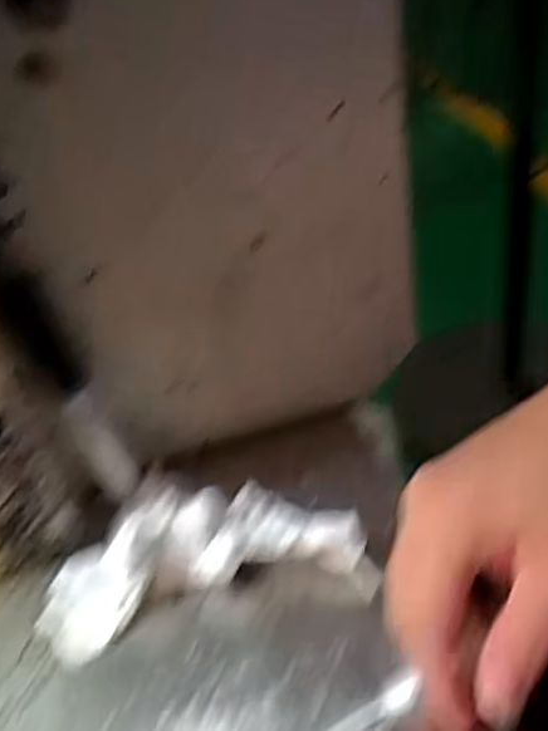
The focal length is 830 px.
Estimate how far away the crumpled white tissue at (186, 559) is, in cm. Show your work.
Opposite edges: (37, 618), (367, 539)
Physical size ≈ 16.2 cm
Size in pixels = √((367 − 37)² + (618 − 539)²) = 339 px
Distance = focal length × physical size / size in pixels = 830 × 16.2 / 339 = 39.7 cm
